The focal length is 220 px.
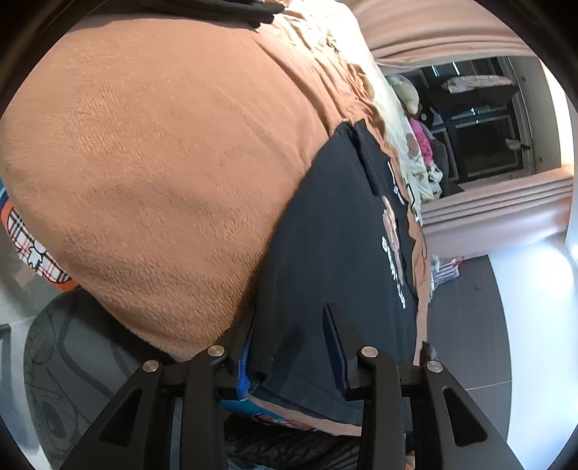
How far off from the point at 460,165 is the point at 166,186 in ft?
9.68

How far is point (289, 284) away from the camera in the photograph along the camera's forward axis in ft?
0.46

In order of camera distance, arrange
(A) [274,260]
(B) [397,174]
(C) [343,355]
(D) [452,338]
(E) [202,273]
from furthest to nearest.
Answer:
(D) [452,338], (B) [397,174], (A) [274,260], (E) [202,273], (C) [343,355]

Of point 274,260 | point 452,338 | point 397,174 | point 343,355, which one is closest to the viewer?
point 343,355

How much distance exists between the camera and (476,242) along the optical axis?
150.5cm

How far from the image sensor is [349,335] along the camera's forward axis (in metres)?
0.09

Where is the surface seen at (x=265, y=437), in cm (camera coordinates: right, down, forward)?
(-6.0, 46.6, 40.9)

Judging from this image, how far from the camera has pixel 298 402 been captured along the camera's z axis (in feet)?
0.39

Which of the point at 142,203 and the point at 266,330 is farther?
the point at 266,330

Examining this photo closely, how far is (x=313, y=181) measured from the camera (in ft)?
0.67

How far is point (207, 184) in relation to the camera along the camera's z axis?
111 millimetres

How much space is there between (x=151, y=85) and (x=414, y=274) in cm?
84.9

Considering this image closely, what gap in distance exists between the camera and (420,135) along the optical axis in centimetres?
141.0

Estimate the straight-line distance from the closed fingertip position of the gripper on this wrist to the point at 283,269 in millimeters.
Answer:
24

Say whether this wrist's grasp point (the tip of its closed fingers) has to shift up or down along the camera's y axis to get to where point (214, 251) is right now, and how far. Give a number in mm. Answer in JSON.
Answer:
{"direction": "up", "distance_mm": 34}

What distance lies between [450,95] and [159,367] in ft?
7.19

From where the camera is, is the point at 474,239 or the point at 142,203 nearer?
the point at 142,203

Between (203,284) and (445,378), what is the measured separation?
4.33 inches

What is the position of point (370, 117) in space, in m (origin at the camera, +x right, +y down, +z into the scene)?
(0.260, -0.427, 0.593)

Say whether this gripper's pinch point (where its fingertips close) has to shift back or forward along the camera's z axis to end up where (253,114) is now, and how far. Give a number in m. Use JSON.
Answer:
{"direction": "forward", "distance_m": 0.024}

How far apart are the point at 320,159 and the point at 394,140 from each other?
0.98 m

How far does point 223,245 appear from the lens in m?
0.11

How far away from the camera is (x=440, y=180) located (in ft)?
5.30

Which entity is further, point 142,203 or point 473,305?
point 473,305

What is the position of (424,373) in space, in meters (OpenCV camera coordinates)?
(0.048, 0.044, 0.060)

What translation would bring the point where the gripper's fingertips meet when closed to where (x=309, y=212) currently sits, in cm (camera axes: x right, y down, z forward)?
(1.6, -6.6, 5.2)

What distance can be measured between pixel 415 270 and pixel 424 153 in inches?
50.13
